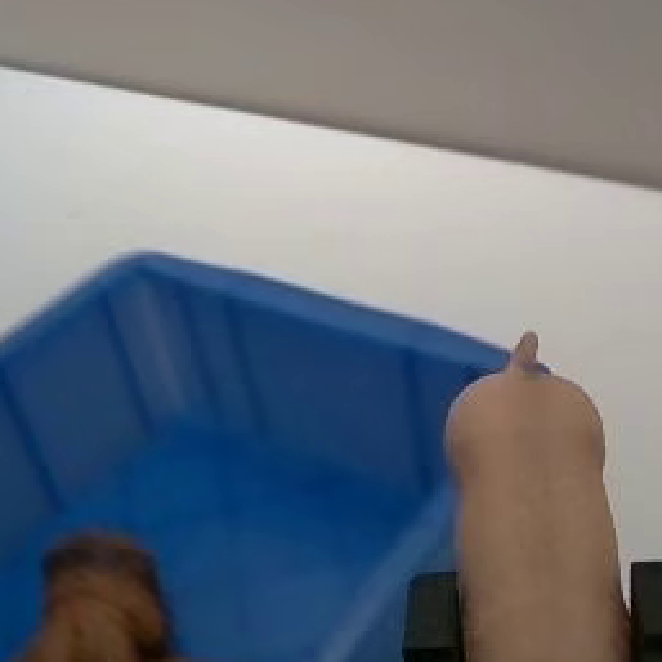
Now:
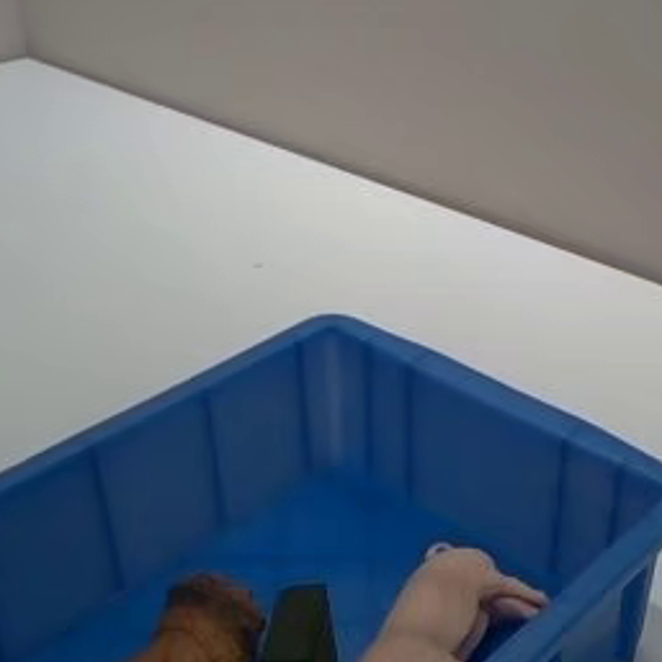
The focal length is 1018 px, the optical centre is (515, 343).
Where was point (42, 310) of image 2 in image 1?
out of view
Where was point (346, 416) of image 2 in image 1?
[178, 362]
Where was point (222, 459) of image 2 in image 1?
[39, 436]
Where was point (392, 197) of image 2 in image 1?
[214, 116]
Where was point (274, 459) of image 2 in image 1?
[103, 424]
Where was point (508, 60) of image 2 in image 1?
out of view
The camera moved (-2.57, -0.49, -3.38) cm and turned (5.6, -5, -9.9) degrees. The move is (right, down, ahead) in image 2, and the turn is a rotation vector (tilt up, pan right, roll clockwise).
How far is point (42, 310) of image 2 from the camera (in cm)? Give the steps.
Same point in image 1: out of view, so can't triangulate
Estimated depth ≈ 55.1 cm
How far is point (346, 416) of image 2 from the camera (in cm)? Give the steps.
Same point in image 1: (178, 362)
Lens distortion: small
Corrected for the turn = (178, 362) rotated by (-5.6, 5, 9.9) degrees = (266, 410)
Shift in x = 266 - 346 = -80 px
Pixels from centre = 266 - 515 = -249 px
Depth = (focal length * move right - pixels from centre * move ahead) / shift = (1018 * (-2.57) - (-249) * (-3.38)) / (-80) = (-2616.26 - 841.62) / (-80) = -3457.88 / (-80) = 43.2 cm
